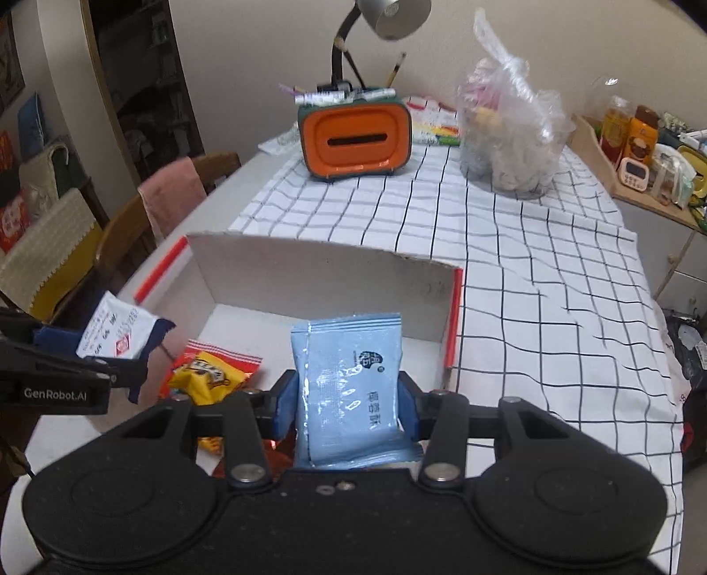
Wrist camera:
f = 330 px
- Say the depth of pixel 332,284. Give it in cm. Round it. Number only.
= 32
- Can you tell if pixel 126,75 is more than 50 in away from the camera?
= yes
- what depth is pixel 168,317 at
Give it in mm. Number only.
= 307
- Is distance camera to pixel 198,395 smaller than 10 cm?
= no
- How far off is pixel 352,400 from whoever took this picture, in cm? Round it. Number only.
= 14
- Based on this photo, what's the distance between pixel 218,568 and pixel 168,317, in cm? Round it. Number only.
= 32
